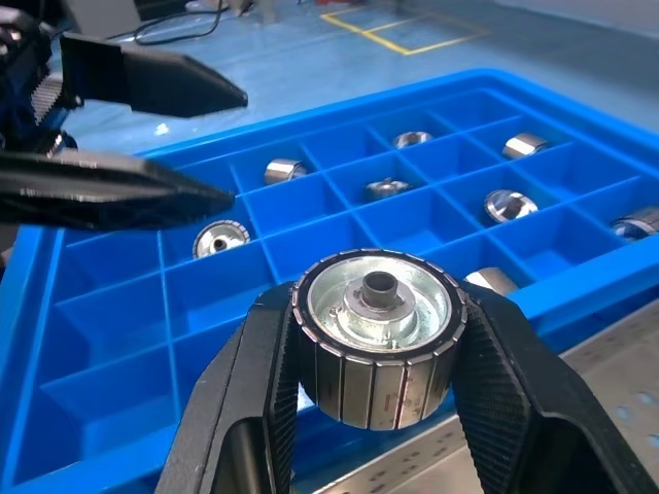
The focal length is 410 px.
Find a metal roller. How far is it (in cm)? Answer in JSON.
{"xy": [381, 314], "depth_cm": 7.7}
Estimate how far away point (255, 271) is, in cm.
25.6
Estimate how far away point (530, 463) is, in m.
0.061
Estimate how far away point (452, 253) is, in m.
0.233
